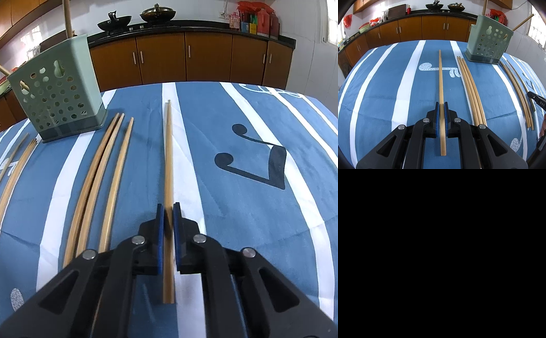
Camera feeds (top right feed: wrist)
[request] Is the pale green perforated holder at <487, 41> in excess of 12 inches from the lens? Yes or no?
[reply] no
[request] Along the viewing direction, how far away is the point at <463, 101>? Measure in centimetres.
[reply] 14
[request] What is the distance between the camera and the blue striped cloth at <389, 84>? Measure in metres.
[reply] 0.15
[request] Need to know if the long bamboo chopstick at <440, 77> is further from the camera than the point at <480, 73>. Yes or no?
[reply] no
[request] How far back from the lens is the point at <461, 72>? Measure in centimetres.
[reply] 19
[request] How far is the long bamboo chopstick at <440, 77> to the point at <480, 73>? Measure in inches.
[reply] 4
